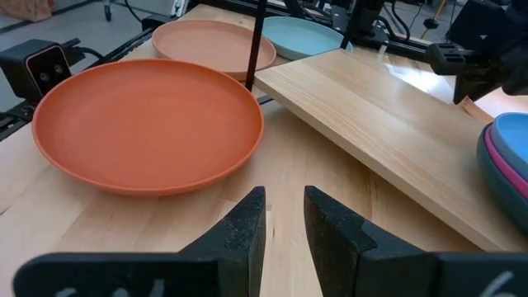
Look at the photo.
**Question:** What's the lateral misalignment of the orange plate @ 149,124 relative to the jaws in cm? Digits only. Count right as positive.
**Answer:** -12.4

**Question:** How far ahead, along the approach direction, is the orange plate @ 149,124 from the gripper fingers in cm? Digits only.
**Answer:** 16.3

